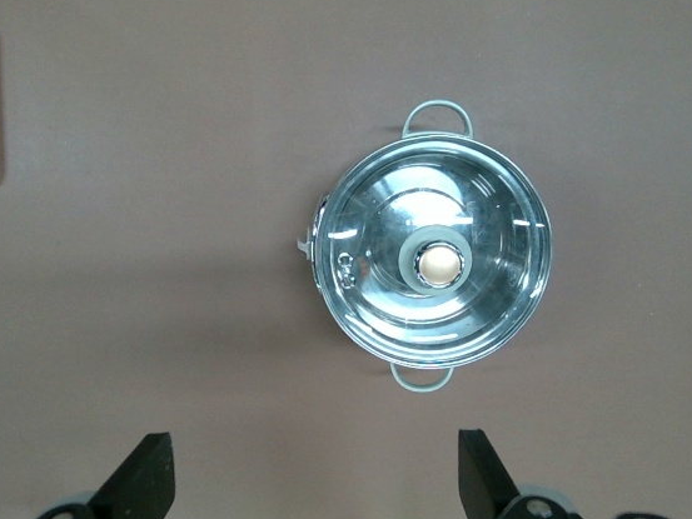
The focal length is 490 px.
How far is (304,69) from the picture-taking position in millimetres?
592

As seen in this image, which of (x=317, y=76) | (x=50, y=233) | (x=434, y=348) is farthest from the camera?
(x=50, y=233)

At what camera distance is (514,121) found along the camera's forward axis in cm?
59.1

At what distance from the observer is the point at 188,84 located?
601 millimetres

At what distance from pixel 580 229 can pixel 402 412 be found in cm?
33.2

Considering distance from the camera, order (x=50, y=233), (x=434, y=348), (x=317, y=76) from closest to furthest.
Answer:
(x=434, y=348)
(x=317, y=76)
(x=50, y=233)

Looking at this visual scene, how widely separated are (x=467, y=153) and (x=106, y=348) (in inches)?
20.92

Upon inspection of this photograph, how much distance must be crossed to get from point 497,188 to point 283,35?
0.315 metres

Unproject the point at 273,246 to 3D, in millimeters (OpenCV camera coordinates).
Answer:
(-94, -16, 628)

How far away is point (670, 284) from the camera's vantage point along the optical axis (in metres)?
0.613

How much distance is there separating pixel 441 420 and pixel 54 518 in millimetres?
607

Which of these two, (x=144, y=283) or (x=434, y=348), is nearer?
(x=434, y=348)

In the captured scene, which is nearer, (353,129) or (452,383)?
(353,129)

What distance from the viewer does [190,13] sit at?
0.588m

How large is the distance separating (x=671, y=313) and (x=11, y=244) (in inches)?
34.30

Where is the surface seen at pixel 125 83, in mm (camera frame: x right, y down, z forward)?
(-275, -220, 603)

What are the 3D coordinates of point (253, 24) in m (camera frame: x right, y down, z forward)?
(-0.112, -0.285, 0.587)

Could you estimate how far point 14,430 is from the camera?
68.1 cm

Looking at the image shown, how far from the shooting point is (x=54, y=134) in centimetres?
61.7

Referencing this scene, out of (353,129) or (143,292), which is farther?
(143,292)

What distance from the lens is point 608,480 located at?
25.87 inches

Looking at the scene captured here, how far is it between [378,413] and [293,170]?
34.3cm

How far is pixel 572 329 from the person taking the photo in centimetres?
62.8
